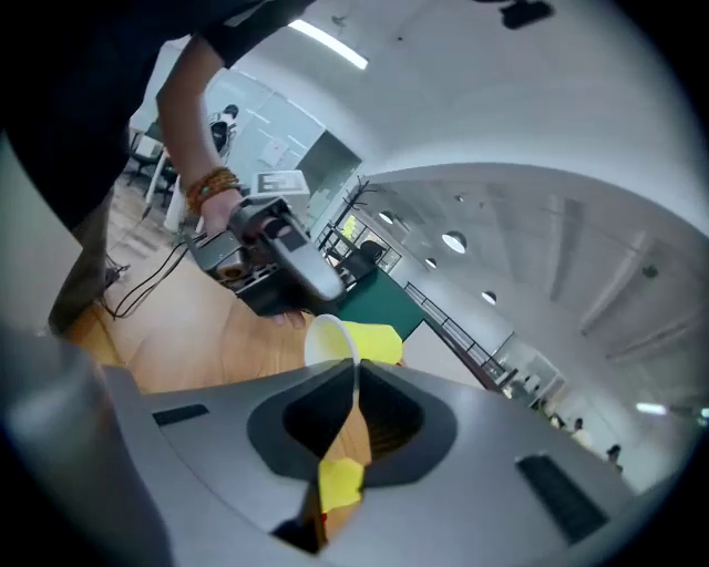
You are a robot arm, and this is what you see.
> Give me the range from the camera to the spot at column 215, row 203. Answer in a sentence.
From the viewpoint of this photo, the spot at column 215, row 203 is 0.15 meters away.
> How far into the scene is the spot at column 496, row 276, counting from the camera? Answer in a sentence.
Judging by eye, the spot at column 496, row 276 is 4.47 meters from the camera.
> What's the length of the vector from the spot at column 404, row 147 to the spot at column 256, row 169? Answer in a sentence.
Measured in 3D, the distance from the spot at column 404, row 147 to the spot at column 256, row 169 is 2.35 meters.
> At what distance from the camera does the spot at column 284, row 334 appear? Answer in a sentence.
From the viewpoint of this photo, the spot at column 284, row 334 is 0.42 meters away.
> Looking at this photo, what's the depth of the spot at column 411, row 223? Answer in a sentence.
From where the picture was taken, the spot at column 411, row 223 is about 5.49 meters away.
> how much farther is the spot at column 411, row 280 compared to the spot at column 256, row 169
Answer in a sentence.
The camera's distance to the spot at column 411, row 280 is greater than its distance to the spot at column 256, row 169 by 4.40 meters.
> I want to know how far the spot at column 404, row 147 is from the camera. Answer in a sentence.
Relative to the camera, the spot at column 404, row 147 sits at a depth of 2.08 meters.
